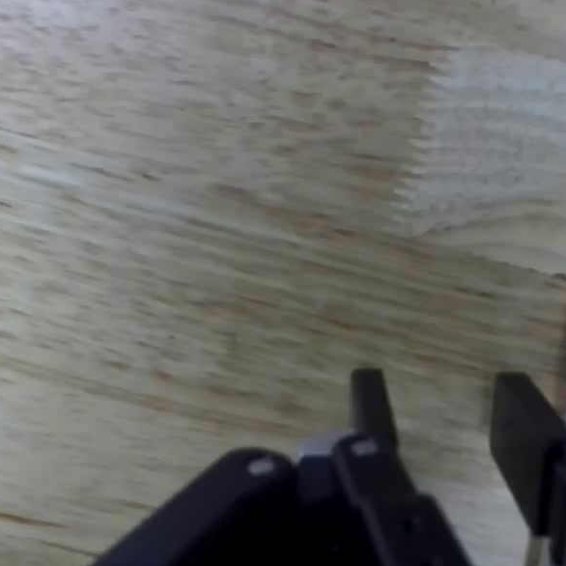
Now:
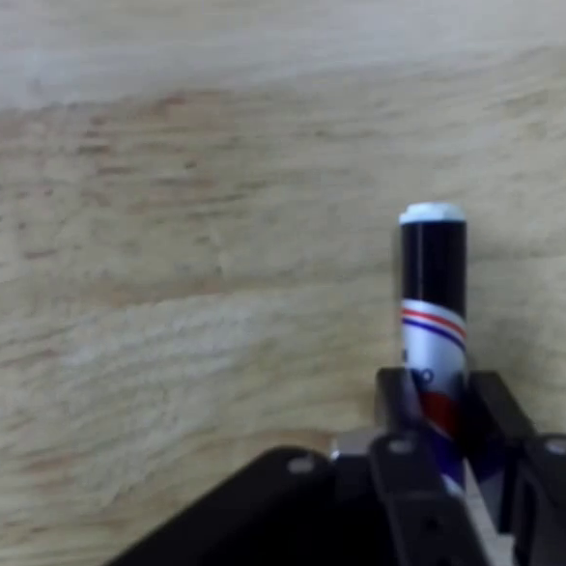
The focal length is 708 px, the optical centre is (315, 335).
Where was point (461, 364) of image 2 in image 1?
moved
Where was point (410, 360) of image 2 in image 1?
moved
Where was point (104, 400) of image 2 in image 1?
[457, 133]
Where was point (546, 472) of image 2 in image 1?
on the gripper
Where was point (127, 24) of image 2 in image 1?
out of view
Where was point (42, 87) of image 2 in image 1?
out of view
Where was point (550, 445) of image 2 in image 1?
on the gripper
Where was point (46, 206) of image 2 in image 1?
out of view
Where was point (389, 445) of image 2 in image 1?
on the gripper
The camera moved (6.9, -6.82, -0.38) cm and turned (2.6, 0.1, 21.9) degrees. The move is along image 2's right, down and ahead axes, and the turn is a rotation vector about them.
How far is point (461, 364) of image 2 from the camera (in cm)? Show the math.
In image 1: it moved, so can't triangulate
Estimated depth ~ 16.7 cm
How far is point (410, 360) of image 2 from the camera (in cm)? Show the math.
In image 1: it moved, so can't triangulate
Estimated depth ~ 16.8 cm
